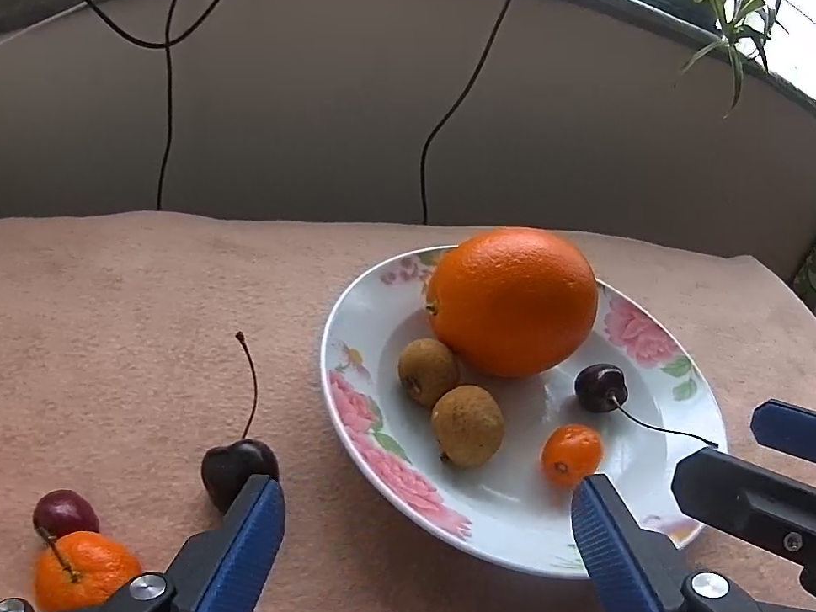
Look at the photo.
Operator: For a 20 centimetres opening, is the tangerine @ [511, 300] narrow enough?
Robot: Yes.
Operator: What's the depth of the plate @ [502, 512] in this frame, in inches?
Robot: Approximately 7 inches.
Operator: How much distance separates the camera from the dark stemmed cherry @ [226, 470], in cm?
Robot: Approximately 16 centimetres.
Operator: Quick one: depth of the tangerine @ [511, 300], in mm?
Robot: Approximately 200 millimetres.
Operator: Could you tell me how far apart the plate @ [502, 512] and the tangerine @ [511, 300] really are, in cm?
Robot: Approximately 8 centimetres.
